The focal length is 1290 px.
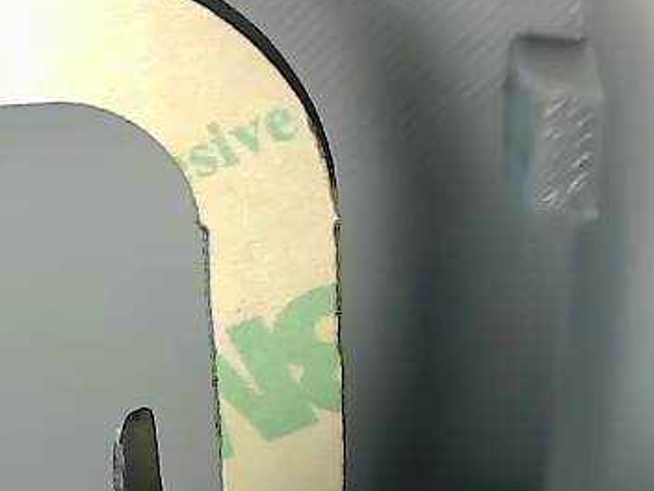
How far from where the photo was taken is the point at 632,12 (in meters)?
0.178

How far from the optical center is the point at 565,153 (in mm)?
115

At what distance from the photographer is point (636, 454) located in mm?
207

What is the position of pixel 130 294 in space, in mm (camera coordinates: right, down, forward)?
(-25, 6, 163)

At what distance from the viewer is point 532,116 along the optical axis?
0.377ft

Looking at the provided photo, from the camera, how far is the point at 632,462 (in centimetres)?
20.7

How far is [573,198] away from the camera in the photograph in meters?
0.117

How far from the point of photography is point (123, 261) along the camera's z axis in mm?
162

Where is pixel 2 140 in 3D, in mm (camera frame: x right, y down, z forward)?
(-41, -14, 156)

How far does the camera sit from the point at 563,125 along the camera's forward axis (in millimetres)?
114

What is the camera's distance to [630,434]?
205mm
